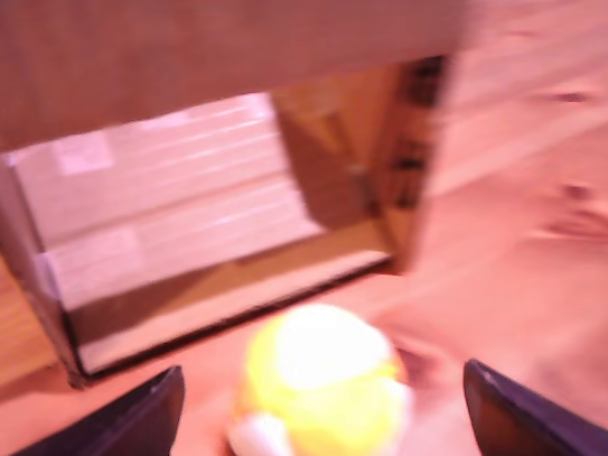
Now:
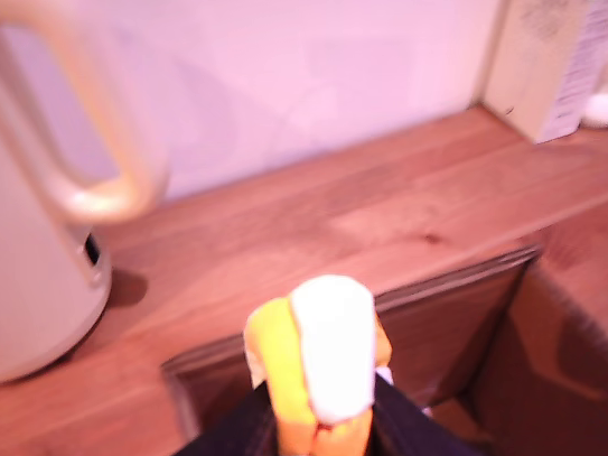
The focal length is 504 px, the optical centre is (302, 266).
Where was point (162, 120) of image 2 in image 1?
out of view
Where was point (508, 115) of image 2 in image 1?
out of view
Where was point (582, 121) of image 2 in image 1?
out of view
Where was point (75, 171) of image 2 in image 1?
out of view
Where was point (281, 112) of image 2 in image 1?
out of view
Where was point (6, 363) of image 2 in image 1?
out of view
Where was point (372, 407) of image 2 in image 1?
on the gripper
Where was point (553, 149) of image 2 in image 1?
out of view
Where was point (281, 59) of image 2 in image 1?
out of view
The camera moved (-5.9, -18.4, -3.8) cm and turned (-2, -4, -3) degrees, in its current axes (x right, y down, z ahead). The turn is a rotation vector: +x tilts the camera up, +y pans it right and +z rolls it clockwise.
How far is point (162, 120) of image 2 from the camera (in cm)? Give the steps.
Match in image 1: out of view, so can't triangulate
Depth by eye ≈ 41.8 cm
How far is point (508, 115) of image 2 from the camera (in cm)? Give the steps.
Match in image 1: out of view, so can't triangulate
Depth by eye ≈ 54.5 cm
